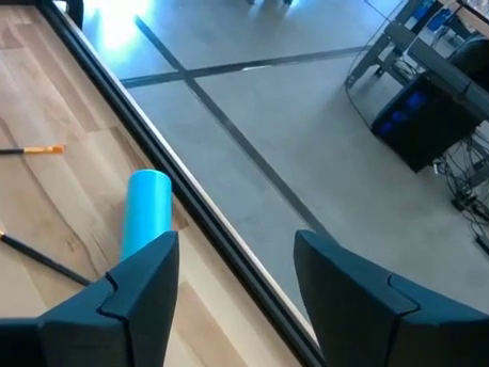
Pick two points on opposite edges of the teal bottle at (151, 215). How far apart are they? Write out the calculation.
True size ≈ 5.2 cm
Endpoints: (123, 213), (173, 217)
Apparent size = √((173 - 123)² + (217 - 213)²) = 50 px
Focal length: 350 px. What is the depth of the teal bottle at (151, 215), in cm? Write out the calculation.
Distance = focal length · true size / apparent size = 350 · 5.2 / 50 = 36.4 cm
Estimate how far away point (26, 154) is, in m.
0.393
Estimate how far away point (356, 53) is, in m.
3.221
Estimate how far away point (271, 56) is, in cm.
258.9
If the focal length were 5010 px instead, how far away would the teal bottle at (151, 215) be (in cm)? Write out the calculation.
Distance = focal length · true size / apparent size = 5010 · 5.2 / 50 = 521.0 cm
